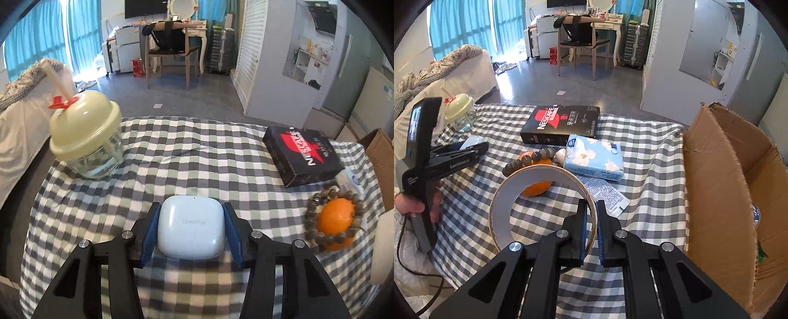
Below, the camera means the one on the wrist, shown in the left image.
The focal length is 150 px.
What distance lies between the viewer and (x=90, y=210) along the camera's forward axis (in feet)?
0.397

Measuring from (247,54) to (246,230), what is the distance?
4.906ft

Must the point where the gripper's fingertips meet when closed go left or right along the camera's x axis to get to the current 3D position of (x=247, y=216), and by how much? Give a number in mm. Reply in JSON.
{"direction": "right", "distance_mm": 50}

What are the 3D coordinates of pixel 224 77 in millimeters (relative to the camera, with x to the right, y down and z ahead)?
(463, -1248, 1788)

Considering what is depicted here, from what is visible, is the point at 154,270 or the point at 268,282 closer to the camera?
the point at 268,282

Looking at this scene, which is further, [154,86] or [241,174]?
[154,86]

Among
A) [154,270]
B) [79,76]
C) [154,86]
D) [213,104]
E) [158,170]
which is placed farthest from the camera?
[79,76]

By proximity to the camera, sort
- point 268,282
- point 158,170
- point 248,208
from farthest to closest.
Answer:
point 158,170, point 248,208, point 268,282

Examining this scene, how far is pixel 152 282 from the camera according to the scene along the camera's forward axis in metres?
0.088

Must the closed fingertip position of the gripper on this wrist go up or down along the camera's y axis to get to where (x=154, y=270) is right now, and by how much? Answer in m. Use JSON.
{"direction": "down", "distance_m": 0.043}

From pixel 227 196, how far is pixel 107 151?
12.3 cm

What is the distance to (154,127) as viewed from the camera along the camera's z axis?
18.6 cm

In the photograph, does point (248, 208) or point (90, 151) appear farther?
point (248, 208)

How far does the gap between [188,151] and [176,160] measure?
0.75 inches

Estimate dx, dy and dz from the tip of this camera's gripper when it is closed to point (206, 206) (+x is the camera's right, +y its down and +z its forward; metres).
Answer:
(0.011, -0.007, -0.024)

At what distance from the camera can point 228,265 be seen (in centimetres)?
9.9

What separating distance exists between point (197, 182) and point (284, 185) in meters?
0.098

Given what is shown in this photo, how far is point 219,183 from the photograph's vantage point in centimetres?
14.4

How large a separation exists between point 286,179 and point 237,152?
6.5 centimetres

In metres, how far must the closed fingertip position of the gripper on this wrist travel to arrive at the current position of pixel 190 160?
0.052

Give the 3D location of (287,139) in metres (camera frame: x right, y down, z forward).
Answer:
(0.117, -0.036, 0.157)

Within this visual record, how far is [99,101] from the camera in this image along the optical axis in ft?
0.366

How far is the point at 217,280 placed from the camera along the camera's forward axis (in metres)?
0.091

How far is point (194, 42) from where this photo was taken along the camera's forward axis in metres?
1.568

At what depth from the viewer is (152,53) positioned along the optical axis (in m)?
1.138

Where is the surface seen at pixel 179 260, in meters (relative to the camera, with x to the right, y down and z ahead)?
(-0.009, 0.071, 0.102)

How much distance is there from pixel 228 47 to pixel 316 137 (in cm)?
211.2
